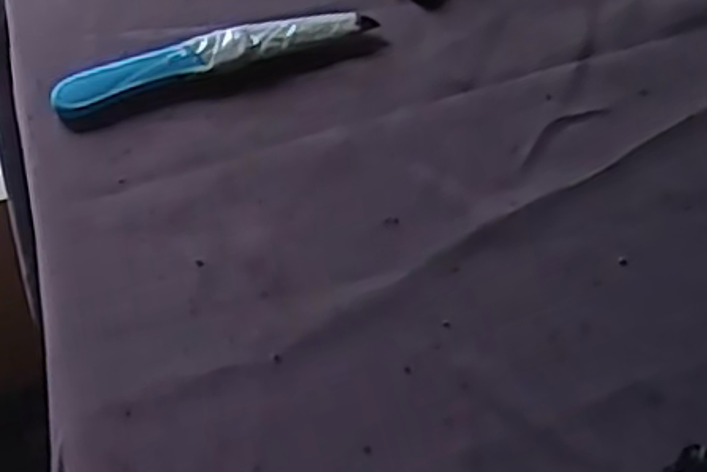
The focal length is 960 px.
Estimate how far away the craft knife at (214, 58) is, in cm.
48.7
